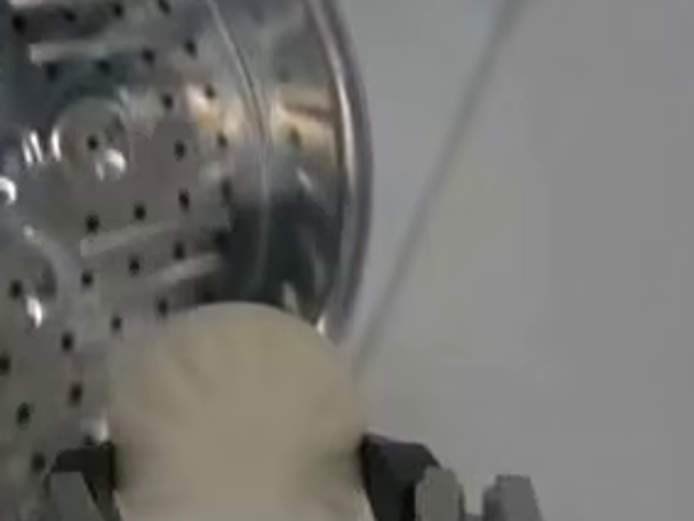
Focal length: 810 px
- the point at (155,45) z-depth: 36 centimeters.
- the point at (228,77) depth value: 38 centimeters.
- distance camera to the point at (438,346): 60 centimeters.
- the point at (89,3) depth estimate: 34 centimeters.
